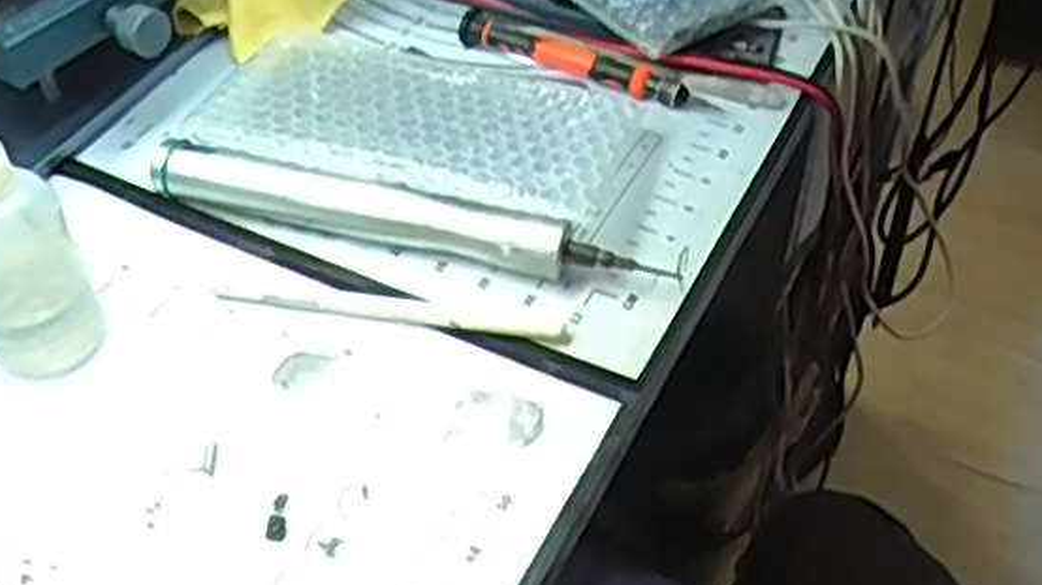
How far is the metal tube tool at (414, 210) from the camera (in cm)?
42.5
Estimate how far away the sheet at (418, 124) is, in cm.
46.2
